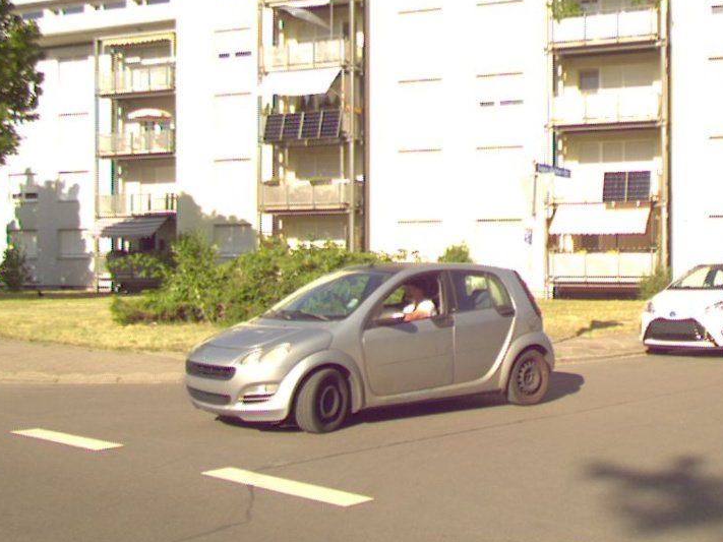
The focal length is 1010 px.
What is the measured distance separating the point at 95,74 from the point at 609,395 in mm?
41586

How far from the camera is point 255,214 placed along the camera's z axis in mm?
43955

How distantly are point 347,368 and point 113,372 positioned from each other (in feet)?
17.4

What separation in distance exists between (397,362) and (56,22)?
48315mm

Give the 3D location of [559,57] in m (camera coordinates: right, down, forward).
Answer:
(7.48, -7.79, 37.26)

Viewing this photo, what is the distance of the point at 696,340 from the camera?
1462 cm

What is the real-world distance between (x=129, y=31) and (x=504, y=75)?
18.6 metres

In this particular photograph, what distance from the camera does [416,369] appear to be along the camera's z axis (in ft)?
30.8

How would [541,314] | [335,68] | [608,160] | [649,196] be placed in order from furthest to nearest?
[335,68] → [608,160] → [649,196] → [541,314]

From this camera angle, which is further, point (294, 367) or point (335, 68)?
point (335, 68)

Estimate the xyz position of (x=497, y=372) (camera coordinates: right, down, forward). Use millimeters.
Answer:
(1360, 971, 9921)

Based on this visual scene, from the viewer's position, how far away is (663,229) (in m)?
34.4

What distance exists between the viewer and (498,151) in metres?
39.0

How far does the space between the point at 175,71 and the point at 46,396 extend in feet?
120

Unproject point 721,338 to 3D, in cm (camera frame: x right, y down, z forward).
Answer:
(529, 96, 1447)

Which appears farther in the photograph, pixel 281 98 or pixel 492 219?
pixel 281 98

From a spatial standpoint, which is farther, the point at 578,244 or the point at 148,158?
the point at 148,158

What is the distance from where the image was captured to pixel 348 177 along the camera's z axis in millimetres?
42422

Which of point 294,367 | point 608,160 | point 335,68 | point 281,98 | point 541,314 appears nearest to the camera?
point 294,367

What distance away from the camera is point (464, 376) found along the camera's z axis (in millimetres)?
9760

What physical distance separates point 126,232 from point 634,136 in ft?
74.0

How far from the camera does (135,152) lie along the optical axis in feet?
156

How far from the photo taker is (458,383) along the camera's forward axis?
9741 millimetres
